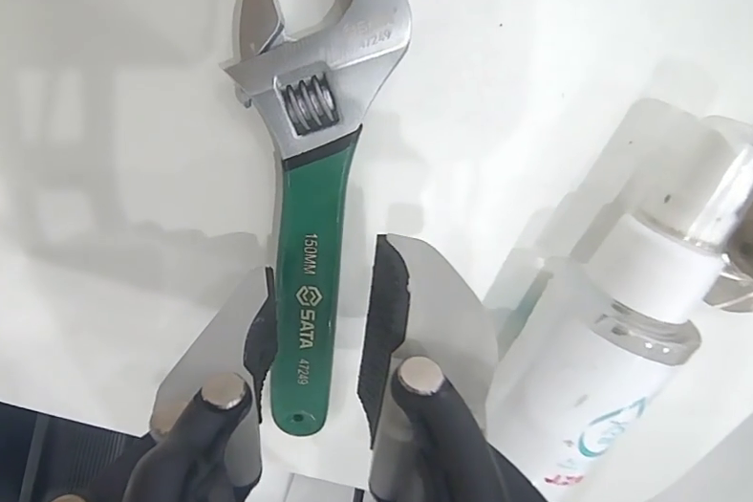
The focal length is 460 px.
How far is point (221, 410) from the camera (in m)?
0.083
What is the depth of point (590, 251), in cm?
13.6
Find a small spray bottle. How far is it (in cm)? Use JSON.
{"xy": [608, 331], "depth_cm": 11.1}
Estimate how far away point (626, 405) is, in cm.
11.5
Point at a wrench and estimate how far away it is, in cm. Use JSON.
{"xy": [315, 85], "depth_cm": 10.8}
